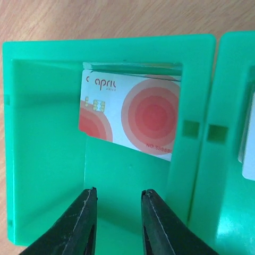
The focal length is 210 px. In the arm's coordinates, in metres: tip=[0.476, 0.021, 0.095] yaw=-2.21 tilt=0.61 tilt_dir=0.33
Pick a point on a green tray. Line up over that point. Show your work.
Green tray: pixel (108, 44)
Where the gripper would land: (165, 162)
Error right in the picture ≈ -0.008 m
Error up in the picture ≈ 0.070 m
Picture right, in the arm's axes = (cos(yaw), sin(yaw)) = (cos(-2.21), sin(-2.21)) = (-0.597, -0.803)
Picture up, in the arm's axes = (-sin(yaw), cos(yaw)) = (0.803, -0.597)
Move = error right × picture right + error up × picture up = -0.008 × (-0.597, -0.803) + 0.070 × (0.803, -0.597) = (0.061, -0.035) m
New position = tip + move = (0.476, 0.021) + (0.061, -0.035) = (0.537, -0.014) m
Length of the move = √(0.061² + (-0.035)²) = 0.070 m
Lined up before the move (within 0.02 m)? 0.070 ≥ 0.02, so no
